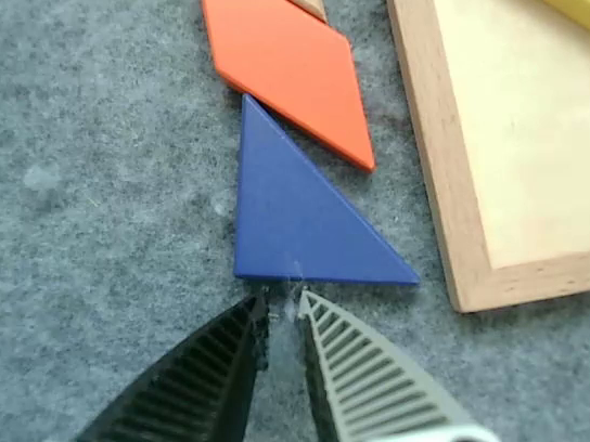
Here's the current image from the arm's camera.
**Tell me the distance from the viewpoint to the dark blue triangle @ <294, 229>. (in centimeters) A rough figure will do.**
Approximately 12 cm.

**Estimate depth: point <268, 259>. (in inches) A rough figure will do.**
I'd estimate 5 in.

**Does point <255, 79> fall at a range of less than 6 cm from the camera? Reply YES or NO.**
NO.

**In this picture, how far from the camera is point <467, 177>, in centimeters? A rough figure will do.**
12 cm or so.

